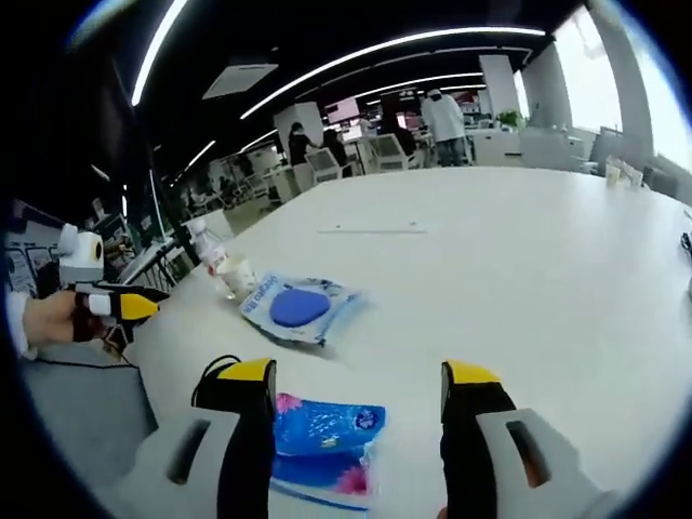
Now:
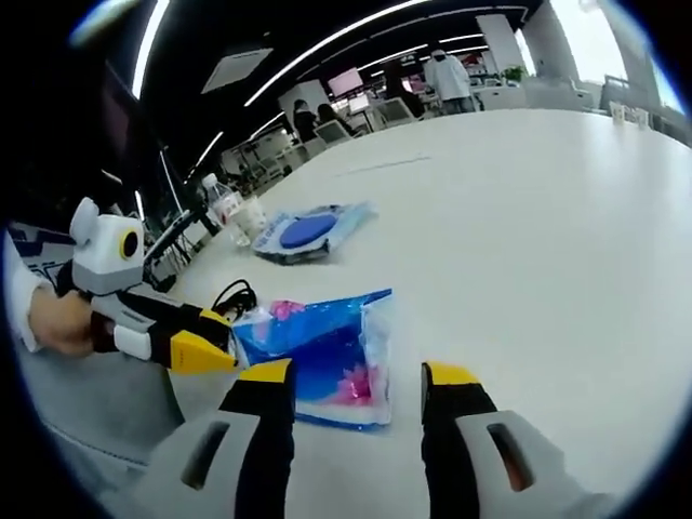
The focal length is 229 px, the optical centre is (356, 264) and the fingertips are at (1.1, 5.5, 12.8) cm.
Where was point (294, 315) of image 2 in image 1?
[292, 411]
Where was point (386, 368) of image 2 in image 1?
[379, 473]
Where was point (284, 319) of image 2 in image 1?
[284, 413]
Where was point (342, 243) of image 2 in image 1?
[336, 336]
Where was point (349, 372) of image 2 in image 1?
[346, 471]
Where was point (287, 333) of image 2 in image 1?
[286, 430]
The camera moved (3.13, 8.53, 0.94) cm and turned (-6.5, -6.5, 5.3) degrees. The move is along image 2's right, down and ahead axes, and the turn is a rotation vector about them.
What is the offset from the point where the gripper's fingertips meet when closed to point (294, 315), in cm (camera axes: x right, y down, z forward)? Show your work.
Match in image 1: (292, 411)
Lens distortion: too large to triangulate
Estimated depth ~ 19.5 cm
Right of the camera ~ -5.5 cm
Down from the camera ~ 4.5 cm
From the fingertips = (right, down, depth) - fingertips = (-5.5, 4.5, 19.5) - (1.1, 5.5, 12.8) = (-6.6, -1.0, 6.7) cm
Would closing now pinch that exact spot? no
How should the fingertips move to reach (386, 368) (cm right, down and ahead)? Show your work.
Match in image 1: (379, 473)
Lens distortion: too large to triangulate
Estimated depth ~ 13.2 cm
Right of the camera ~ 1.9 cm
Down from the camera ~ 6.5 cm
From the fingertips = (right, down, depth) - fingertips = (1.9, 6.5, 13.2) - (1.1, 5.5, 12.8) = (0.8, 1.0, 0.4) cm
Would closing now pinch that exact spot? yes
